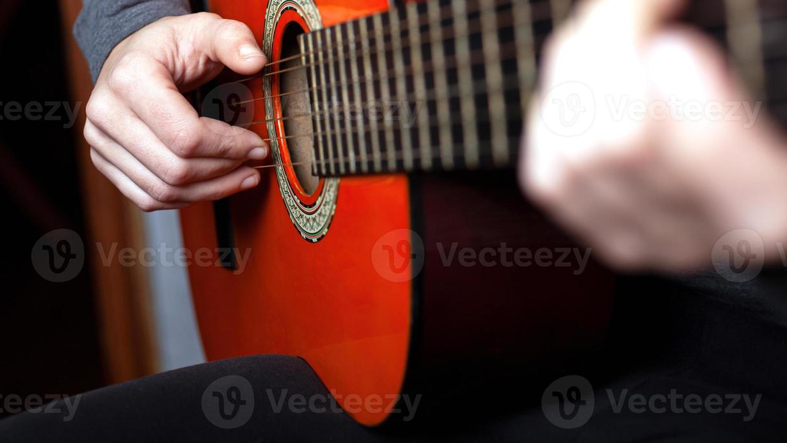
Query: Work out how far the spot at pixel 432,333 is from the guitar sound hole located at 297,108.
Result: Straight line: 12.7 centimeters.
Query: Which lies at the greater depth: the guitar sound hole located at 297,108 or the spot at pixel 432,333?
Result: Farther: the guitar sound hole located at 297,108
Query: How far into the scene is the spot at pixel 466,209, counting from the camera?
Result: I'd say 35.3 centimeters.
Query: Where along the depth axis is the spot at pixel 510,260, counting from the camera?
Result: Roughly 36.1 centimeters.
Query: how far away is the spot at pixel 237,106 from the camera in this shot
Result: 49.8 centimeters from the camera.
